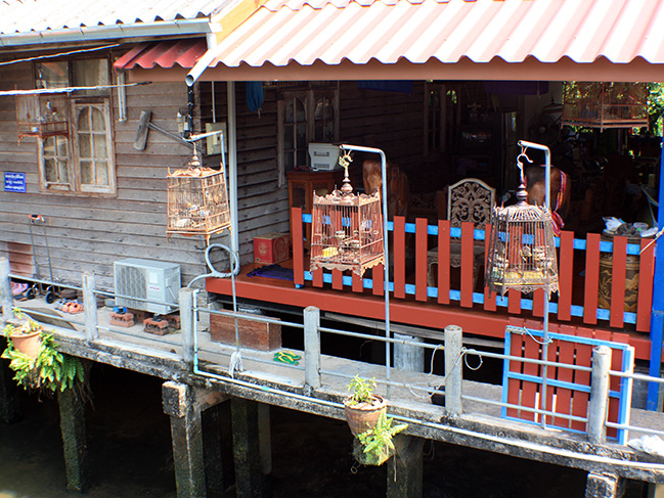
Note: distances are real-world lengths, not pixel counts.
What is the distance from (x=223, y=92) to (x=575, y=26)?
430 cm

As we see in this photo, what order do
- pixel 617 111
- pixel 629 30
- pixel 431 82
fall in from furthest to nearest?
pixel 431 82, pixel 617 111, pixel 629 30

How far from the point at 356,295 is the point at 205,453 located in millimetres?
2645

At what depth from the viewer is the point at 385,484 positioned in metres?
9.47

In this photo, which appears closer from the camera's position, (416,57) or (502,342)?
(416,57)

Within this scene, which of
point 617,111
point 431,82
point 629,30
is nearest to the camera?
point 629,30

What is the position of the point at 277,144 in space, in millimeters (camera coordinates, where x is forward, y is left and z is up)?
(9882, 715, 1376)

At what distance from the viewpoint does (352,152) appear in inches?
438

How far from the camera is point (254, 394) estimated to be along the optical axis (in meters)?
7.63

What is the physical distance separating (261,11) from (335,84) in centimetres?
277

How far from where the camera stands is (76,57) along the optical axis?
951 cm

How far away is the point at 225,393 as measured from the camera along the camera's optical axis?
26.8ft

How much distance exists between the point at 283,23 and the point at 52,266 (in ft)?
17.1

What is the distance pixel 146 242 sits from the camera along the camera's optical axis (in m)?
9.55

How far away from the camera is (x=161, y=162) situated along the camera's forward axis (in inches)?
358

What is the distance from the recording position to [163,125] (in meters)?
8.98

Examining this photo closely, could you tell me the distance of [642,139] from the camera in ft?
53.2

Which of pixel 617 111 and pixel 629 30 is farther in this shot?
pixel 617 111

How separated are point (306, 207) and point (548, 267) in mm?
4135

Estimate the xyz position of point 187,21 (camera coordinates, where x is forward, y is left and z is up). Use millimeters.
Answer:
(7386, 1422, 2239)

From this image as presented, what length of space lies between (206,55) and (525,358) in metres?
4.07

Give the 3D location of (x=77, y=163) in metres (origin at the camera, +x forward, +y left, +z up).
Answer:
(9.95, 3.38, 1.14)

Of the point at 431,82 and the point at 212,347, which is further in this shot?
the point at 431,82
